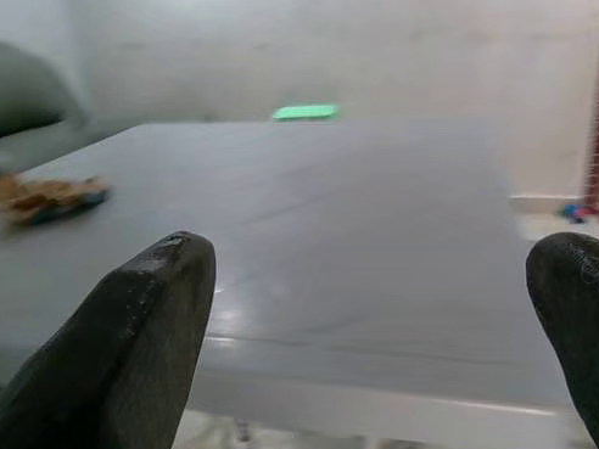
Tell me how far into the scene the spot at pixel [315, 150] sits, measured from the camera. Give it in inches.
I'd say 38.2 in.

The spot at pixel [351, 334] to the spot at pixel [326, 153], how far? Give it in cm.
Roughly 60.1 cm.

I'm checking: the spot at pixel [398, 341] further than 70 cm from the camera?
no

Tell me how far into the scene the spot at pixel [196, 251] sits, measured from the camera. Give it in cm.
9.4 cm from the camera.

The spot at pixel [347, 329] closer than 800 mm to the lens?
yes

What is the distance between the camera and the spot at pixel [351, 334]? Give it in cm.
37.4 cm, roughly.

